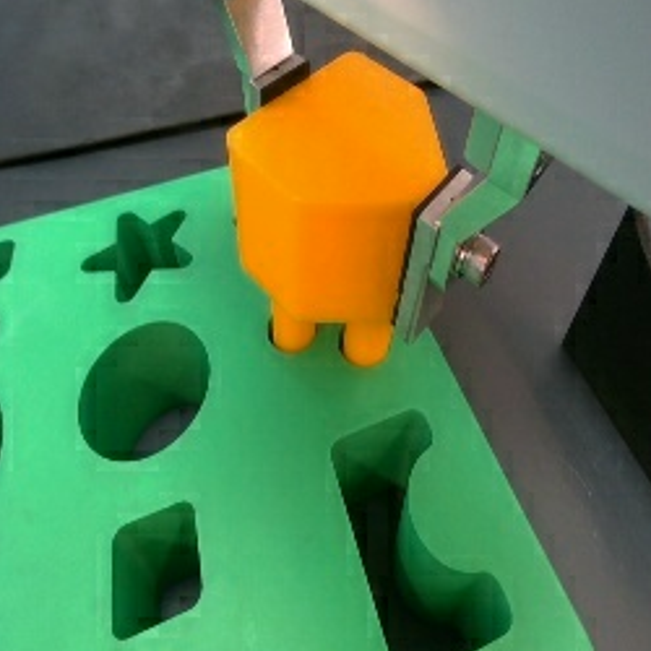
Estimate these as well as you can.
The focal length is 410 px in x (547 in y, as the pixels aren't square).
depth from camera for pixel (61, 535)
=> 5.4 in
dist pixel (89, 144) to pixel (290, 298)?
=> 12.4 in
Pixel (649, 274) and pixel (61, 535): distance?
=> 9.7 in
